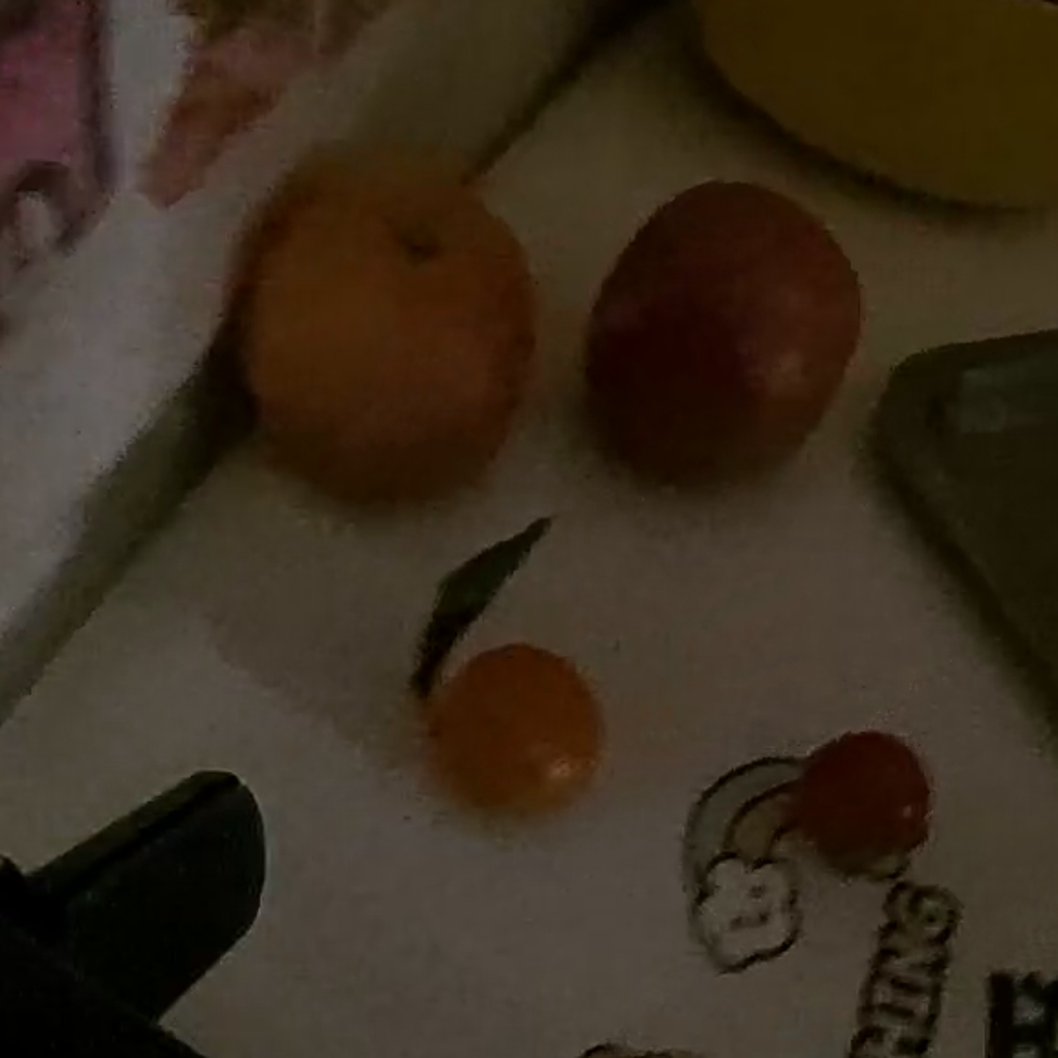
Operator: If paint floods the photo upward from the bottom, does the leaf stay clear of it longer than the little red fruit seen at x=866, y=789?
Robot: yes
Operator: Spin the picture a full turn in its own plane. Which side of the little red fruit seen at x=866, y=789 is the orange-toned apple seen at x=389, y=330 on then, left or right?
Robot: left
Operator: To help a person at the camera spot the leaf, should I tell them it's left or right of the little red fruit seen at x=866, y=789?
Robot: left
Operator: Scrolling through this picture from its upper end, which of the little red fruit seen at x=866, y=789 or the leaf do you come across first?
Robot: the leaf
Operator: If this photo were rotated 180 degrees, which would then sit nearer the top edge, the small orange seen at x=512, y=725 or the red apple seen at x=723, y=330?
Robot: the small orange
